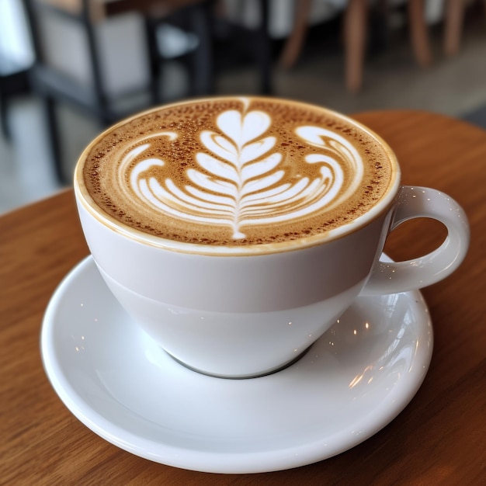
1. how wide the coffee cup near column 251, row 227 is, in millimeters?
93 millimeters
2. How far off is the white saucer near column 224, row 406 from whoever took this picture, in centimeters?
33.8 centimeters
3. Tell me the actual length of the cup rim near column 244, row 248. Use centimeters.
10.2 centimeters
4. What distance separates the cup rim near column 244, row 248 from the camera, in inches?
12.0 inches
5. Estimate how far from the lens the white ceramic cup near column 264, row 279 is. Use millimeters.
309 millimeters
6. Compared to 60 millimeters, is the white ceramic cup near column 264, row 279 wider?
yes
